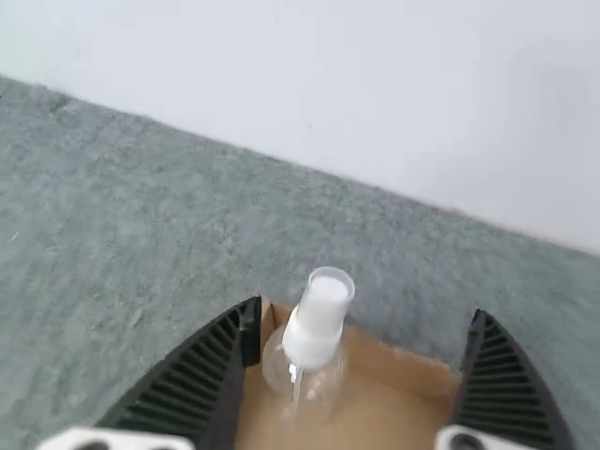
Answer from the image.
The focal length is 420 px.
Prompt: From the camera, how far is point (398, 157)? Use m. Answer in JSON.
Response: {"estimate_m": 0.501}

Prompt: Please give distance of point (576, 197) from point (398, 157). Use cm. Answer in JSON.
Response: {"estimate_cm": 19.7}

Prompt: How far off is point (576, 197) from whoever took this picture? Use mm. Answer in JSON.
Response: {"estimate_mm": 468}

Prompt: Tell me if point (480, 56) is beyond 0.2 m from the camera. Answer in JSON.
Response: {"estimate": true}

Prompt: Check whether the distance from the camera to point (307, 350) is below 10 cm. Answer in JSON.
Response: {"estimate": false}

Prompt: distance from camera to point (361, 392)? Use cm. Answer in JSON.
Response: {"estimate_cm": 33.7}

